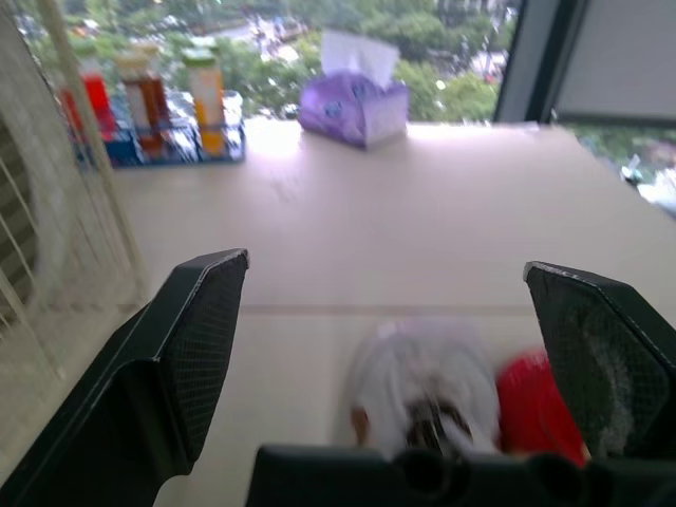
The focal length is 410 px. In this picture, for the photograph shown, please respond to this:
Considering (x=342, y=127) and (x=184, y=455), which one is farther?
(x=342, y=127)

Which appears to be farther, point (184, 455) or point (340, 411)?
point (340, 411)

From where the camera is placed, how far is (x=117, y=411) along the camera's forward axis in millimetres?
57

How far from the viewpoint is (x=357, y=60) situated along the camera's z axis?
1.979 ft

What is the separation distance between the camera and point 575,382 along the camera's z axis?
78 millimetres

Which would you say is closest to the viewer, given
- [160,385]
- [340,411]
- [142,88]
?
[160,385]

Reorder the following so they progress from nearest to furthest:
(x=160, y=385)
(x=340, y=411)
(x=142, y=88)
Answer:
1. (x=160, y=385)
2. (x=340, y=411)
3. (x=142, y=88)

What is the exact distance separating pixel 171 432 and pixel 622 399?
0.236 ft

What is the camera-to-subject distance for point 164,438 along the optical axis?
2.54 inches

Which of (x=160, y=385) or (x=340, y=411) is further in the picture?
(x=340, y=411)

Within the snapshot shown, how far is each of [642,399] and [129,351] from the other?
77 mm

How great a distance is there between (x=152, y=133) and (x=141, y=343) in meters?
0.50

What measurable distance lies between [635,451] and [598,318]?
21 mm

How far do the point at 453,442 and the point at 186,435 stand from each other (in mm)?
160

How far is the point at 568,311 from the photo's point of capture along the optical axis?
0.268 feet

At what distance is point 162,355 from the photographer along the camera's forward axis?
0.197 feet

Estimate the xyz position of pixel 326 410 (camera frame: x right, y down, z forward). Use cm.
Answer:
(-0.7, 7.8, 20.6)

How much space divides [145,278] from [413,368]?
179mm

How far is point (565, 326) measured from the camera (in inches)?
3.25

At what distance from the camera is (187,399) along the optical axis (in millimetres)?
66

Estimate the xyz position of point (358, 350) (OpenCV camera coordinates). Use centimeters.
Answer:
(1.0, 5.4, 23.5)

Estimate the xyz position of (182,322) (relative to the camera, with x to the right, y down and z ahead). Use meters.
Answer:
(-0.025, 0.011, 0.066)

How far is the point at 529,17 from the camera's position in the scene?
95.0 cm
